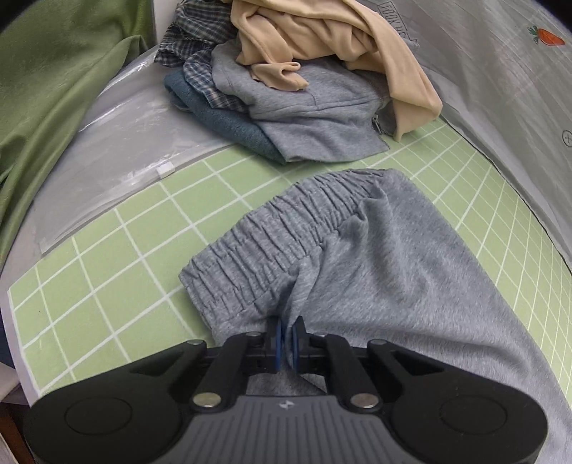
Pick the farther one: pixel (263, 110) or pixel (177, 327). -> pixel (263, 110)
Pick the farther one: pixel (379, 130) or pixel (474, 235). -> pixel (379, 130)
Pick the farther one: pixel (210, 141) or pixel (178, 223). -> pixel (210, 141)
What's the distance to pixel (70, 273) from the camera position? -> about 16.0 cm
Pixel (178, 223) to pixel (263, 110), how far? -> about 13.1 cm
Estimate the true distance between pixel (177, 327) and pixel (474, 235). -> about 31.6 cm
